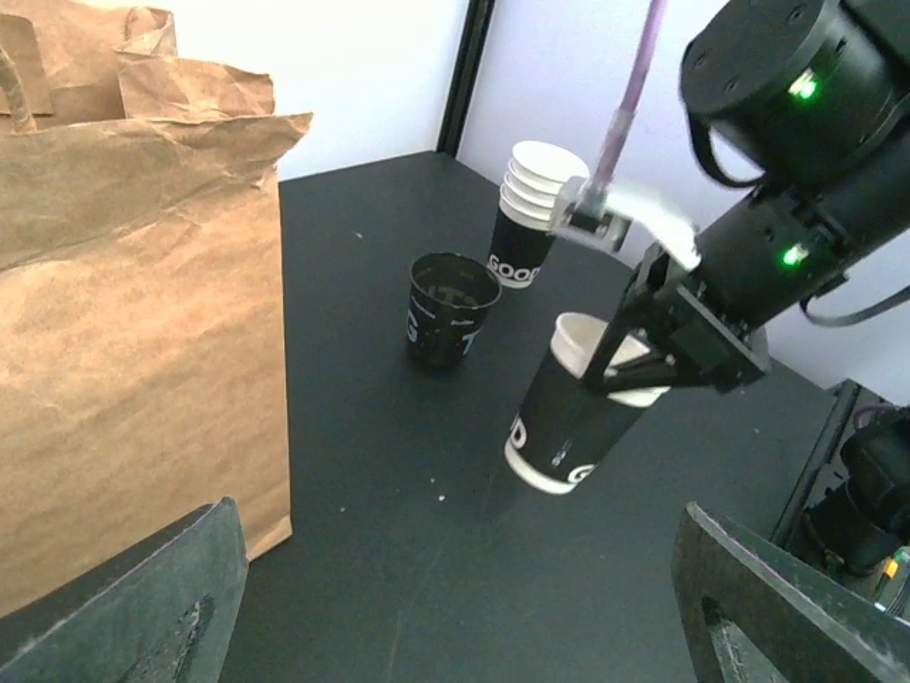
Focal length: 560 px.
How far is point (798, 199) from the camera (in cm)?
23.9
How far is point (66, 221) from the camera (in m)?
0.177
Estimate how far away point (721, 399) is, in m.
0.636
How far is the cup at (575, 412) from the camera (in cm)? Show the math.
Actual span ≈ 6.7 cm
Endpoints: (536, 376), (612, 446)
Span in the image = sqrt((612 - 536)^2 + (446 - 376)^2) = 103 px
Depth = focal length * actual span / span in the image = 560 * 6.7 / 103 = 36.4 cm
